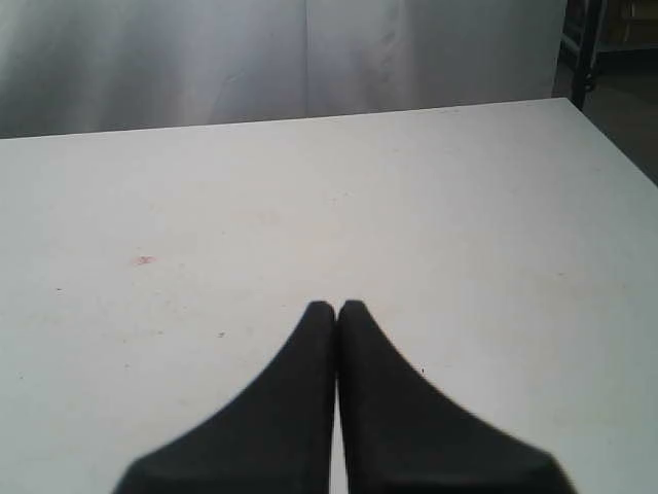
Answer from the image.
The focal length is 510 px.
1. Is the spot at pixel <583, 393> farther from the camera than the spot at pixel <197, 308>?
Options: No | Yes
No
2. What distance is the spot at pixel <600, 110> from the camera at?
Options: 1.329 m | 0.809 m | 0.492 m | 2.185 m
2.185 m
3. Estimate depth: the spot at pixel <42, 411>.
Options: 0.224 m | 0.326 m | 0.473 m
0.326 m
4. Ranking the spot at pixel <448, 427> and the spot at pixel <445, 111> by distance from the camera, which comes out farther?
Options: the spot at pixel <445, 111> | the spot at pixel <448, 427>
the spot at pixel <445, 111>
